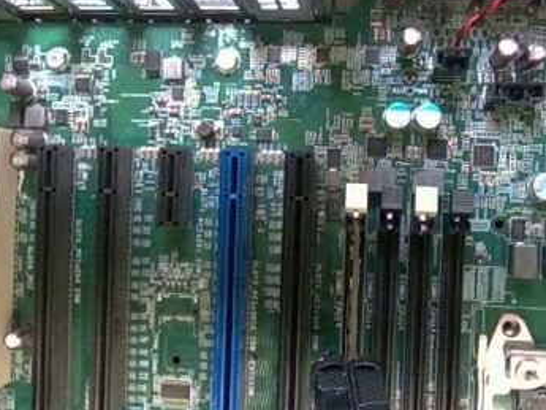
1. Which one is closer to the lens, the spot at pixel [382, 189] or the spot at pixel [35, 174], in this image?
It looks like the spot at pixel [382, 189] is nearer.
2. Give me the range from the camera to the spot at pixel [51, 49]. Use cm.
The spot at pixel [51, 49] sits about 21 cm away.
3. Find the distance between the spot at pixel [2, 309] and the camera. Use cm.
That's 21 cm.
4. How far away from the viewer does the spot at pixel [383, 125] sit? Use cm.
Its depth is about 20 cm.
5. If you stretched a string from the spot at pixel [35, 174] straight to the spot at pixel [382, 189], how long would it be? Use cm.
Looks like 12 cm.
6. distance from camera to the spot at pixel [383, 303]? Use cm.
Approximately 20 cm.
7. the depth at the spot at pixel [519, 323]? Use cm.
About 19 cm.
